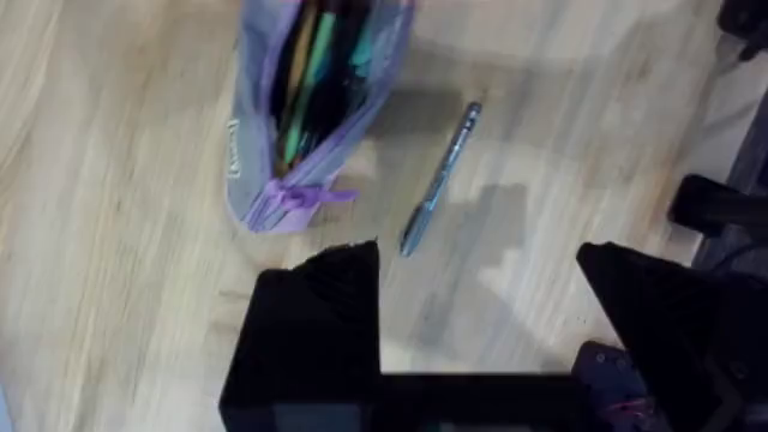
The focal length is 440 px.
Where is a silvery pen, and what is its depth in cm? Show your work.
Location: (438, 180)
Edge pixels: (402, 255), (478, 103)
Size in pixels = √((478 - 402)² + (255 - 103)²) = 170 px
Real size ≈ 14.4 cm
Depth = focal length × real size / size in pixels = 440 × 14.4 / 170 = 37.3 cm
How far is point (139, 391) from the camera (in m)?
0.395
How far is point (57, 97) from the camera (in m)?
0.358
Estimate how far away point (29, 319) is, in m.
0.381
